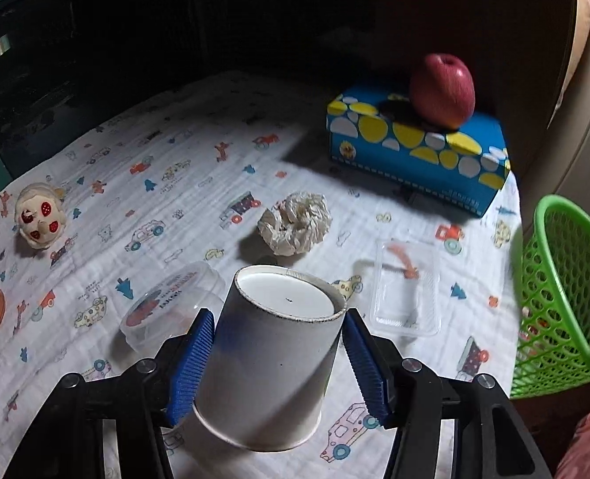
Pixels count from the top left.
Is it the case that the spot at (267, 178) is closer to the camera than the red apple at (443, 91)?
Nope.
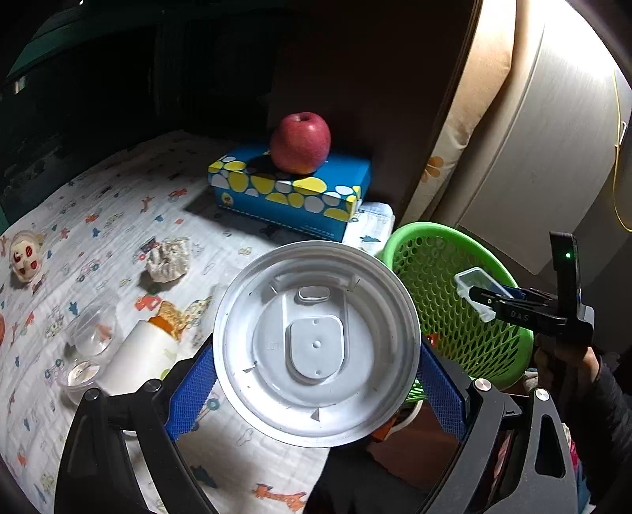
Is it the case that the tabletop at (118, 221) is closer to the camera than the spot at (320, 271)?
Nope.
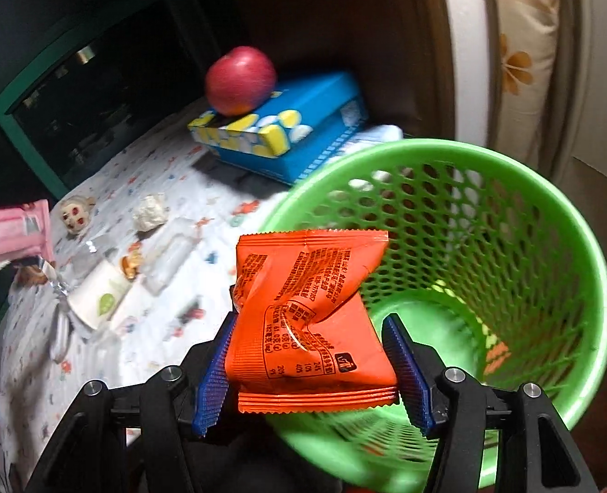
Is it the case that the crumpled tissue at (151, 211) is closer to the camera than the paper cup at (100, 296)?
Nope.
